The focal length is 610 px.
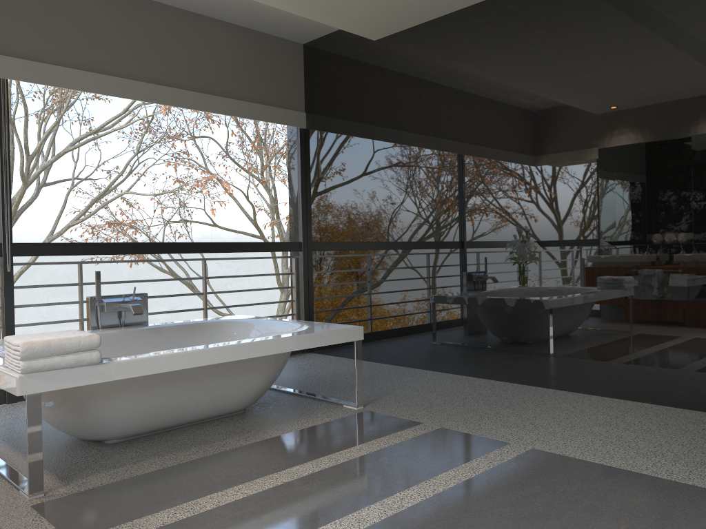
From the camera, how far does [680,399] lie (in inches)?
141

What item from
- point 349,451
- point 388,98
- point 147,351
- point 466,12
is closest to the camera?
point 349,451

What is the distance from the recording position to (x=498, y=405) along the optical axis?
12.3ft

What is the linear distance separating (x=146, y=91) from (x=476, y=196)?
2679 millimetres

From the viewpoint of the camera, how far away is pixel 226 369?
3.35 m

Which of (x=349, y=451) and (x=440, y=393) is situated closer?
(x=349, y=451)

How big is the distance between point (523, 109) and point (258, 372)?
254cm

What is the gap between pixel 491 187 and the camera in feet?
14.6

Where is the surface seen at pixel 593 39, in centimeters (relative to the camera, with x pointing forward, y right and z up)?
(390, 153, 140)

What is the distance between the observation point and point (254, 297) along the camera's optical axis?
739cm

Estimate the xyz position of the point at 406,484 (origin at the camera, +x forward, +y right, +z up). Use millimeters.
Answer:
(2509, 219, -929)

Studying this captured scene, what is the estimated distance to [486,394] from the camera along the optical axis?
4.05m

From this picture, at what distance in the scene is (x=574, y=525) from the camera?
2.10 m

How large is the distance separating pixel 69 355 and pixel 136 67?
2.94 metres

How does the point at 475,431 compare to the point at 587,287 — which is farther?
the point at 587,287

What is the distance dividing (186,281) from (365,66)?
51.5 feet

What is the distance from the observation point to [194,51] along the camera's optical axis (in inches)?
201

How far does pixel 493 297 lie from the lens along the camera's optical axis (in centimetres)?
447

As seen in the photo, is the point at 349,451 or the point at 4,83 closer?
the point at 349,451

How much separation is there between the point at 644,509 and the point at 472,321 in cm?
243

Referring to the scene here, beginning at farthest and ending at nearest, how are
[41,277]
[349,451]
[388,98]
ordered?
[41,277] > [388,98] > [349,451]

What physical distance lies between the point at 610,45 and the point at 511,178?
1041 mm

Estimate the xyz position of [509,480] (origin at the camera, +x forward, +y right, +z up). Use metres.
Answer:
(2.53, 0.65, -0.92)
